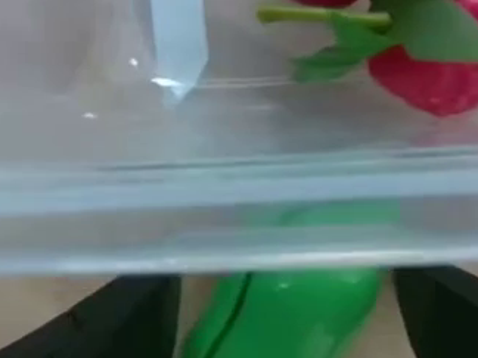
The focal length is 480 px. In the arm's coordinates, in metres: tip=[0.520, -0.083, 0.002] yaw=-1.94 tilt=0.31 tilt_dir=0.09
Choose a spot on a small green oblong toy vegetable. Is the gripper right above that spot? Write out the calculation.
Small green oblong toy vegetable: at (266, 351)
Spot straight below the gripper: (305, 271)
Error right in the image ≈ -0.007 m
Error up in the image ≈ -0.015 m
Image right, in the arm's axes = (cos(yaw), sin(yaw)) = (cos(-1.94), sin(-1.94)) = (-0.361, -0.933)
Image up, in the arm's axes = (-sin(yaw), cos(yaw)) = (0.933, -0.361)
Move = error right × image right + error up × image up = -0.007 × (-0.361, -0.933) + (-0.015) × (0.933, -0.361) = (-0.011, 0.012) m
New position = tip + move = (0.520, -0.083) + (-0.011, 0.012) = (0.509, -0.071) m
Distance to move = √((-0.011)² + 0.012²) = 0.016 m
Lined up (within 0.02 m)? 0.016 < 0.02, so yes
